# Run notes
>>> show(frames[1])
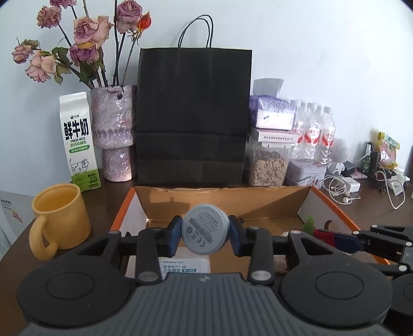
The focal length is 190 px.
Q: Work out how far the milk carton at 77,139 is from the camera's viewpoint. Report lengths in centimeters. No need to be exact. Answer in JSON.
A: {"value_cm": 36}
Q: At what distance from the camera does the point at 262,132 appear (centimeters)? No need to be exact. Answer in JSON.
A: {"value_cm": 38}
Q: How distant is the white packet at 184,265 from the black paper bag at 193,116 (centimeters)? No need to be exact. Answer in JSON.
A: {"value_cm": 31}
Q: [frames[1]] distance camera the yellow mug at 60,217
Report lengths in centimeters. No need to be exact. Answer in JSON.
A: {"value_cm": 22}
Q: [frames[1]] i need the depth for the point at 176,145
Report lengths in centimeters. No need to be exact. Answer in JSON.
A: {"value_cm": 43}
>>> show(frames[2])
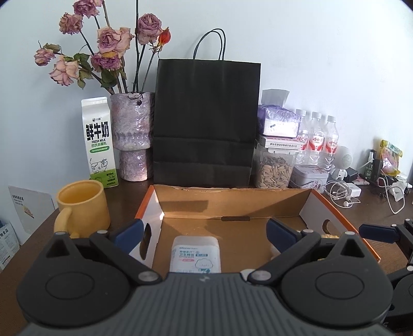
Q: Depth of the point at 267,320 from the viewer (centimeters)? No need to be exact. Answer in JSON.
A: {"value_cm": 4}
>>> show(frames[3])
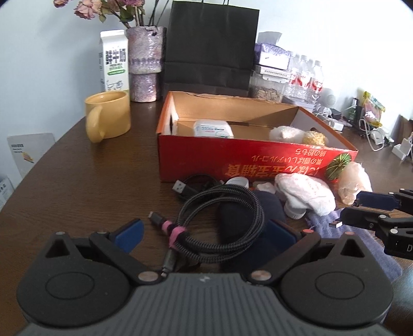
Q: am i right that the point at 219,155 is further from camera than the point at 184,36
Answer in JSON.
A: {"value": false}
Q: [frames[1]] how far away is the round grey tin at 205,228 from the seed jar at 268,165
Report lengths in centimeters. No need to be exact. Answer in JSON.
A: {"value_cm": 36}
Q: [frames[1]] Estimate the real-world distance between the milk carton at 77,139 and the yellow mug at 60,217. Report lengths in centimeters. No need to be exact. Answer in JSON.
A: {"value_cm": 21}
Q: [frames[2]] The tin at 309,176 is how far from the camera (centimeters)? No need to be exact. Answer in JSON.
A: {"value_cm": 47}
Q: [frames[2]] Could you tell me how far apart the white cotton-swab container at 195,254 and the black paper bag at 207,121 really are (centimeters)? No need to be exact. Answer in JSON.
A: {"value_cm": 32}
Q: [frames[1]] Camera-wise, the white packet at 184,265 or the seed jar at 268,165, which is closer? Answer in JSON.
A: {"value": "white packet"}
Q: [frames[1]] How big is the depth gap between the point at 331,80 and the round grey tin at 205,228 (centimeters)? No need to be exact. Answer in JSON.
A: {"value_cm": 34}
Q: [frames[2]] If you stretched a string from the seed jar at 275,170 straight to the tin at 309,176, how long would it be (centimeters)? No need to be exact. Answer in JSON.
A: {"value_cm": 10}
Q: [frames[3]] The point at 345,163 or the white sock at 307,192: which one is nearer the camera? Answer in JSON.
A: {"value": "white sock at 307,192"}
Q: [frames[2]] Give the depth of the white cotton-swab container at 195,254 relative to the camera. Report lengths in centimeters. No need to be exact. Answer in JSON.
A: {"value_cm": 23}
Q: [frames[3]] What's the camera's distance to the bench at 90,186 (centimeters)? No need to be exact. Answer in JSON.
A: {"value_cm": 23}
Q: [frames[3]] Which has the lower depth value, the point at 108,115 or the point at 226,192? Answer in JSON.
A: {"value": "point at 226,192"}
